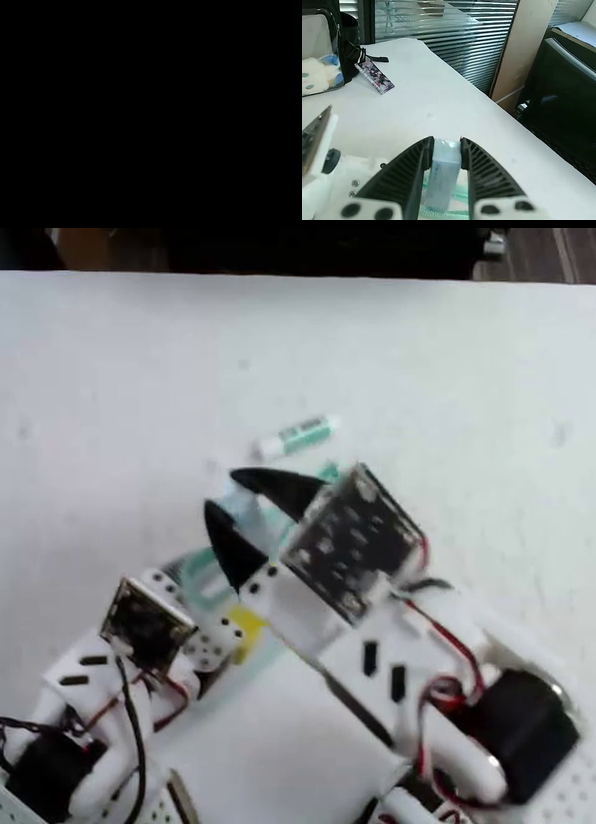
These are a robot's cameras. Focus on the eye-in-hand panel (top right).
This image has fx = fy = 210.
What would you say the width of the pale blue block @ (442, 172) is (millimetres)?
18 millimetres
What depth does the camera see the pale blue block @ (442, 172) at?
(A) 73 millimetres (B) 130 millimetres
B
